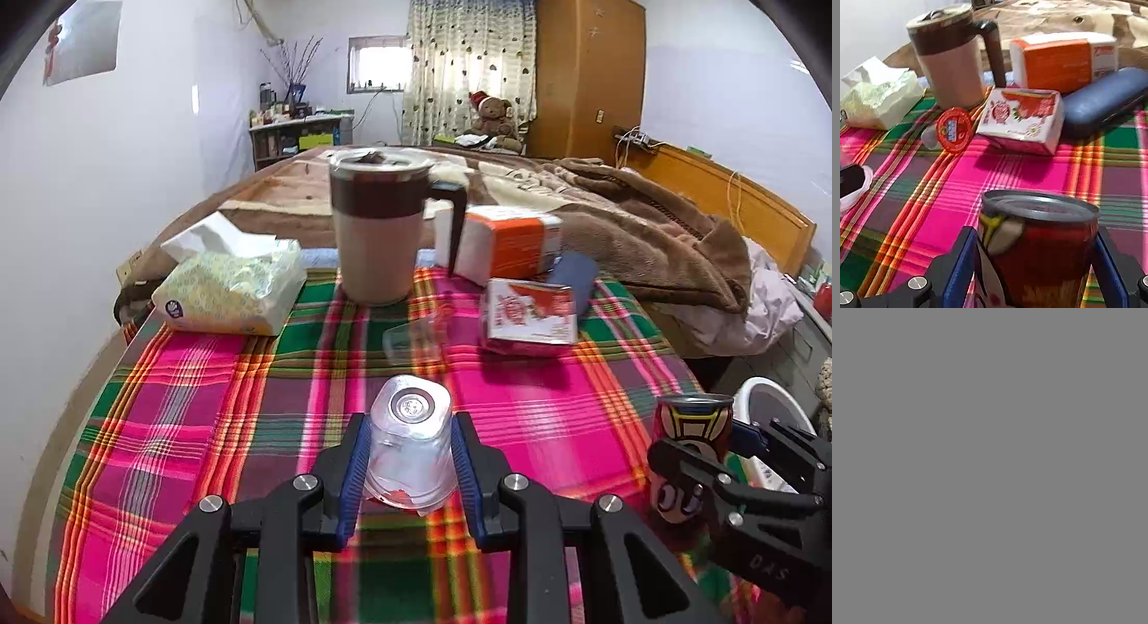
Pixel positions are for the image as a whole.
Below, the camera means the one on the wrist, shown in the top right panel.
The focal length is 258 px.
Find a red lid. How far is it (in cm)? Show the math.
Position in the image: (953, 131)
Endpoints: (951, 109), (958, 154)
Apparent size = √((958 − 951)² + (154 − 109)²) = 46 px
True size ≈ 4.7 cm
Depth = focal length × true size ÷ apparent size = 258 × 4.7 ÷ 46 = 26.4 cm
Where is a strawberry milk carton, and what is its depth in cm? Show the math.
Position in the image: (1022, 120)
Endpoints: (1016, 151), (1024, 89)
Apparent size = √((1024 − 1016)² + (151 − 89)²) = 63 px
True size ≈ 5.9 cm
Depth = focal length × true size ÷ apparent size = 258 × 5.9 ÷ 63 = 24.2 cm
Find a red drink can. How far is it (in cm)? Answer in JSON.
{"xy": [1033, 281], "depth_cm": 8.6}
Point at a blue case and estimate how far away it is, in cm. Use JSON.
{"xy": [1104, 101], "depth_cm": 25.8}
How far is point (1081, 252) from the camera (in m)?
0.092
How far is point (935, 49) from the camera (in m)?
0.260
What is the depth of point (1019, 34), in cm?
78.8
